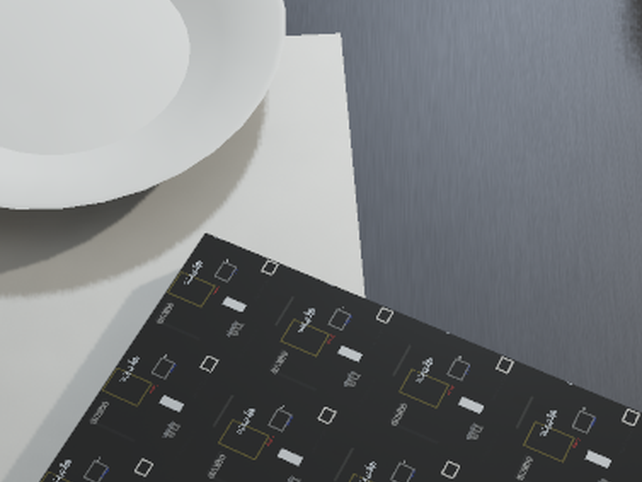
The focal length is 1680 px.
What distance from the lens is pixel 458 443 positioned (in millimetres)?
646

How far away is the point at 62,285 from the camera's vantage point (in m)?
0.711

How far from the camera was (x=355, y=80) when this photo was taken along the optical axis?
0.779m

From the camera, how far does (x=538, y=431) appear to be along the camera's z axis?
64.9cm

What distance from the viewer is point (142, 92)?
76.9 cm

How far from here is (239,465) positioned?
2.099ft

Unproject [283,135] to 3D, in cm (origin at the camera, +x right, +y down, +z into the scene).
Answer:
(-1.7, -4.8, 75.9)

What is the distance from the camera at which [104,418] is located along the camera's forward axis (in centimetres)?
65.2

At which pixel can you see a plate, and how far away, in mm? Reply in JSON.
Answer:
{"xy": [57, 40], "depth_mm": 788}

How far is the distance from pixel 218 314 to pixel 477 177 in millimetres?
141

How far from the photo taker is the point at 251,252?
0.698 metres

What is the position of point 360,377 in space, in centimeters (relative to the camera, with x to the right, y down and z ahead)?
(1.5, 5.4, 66.3)
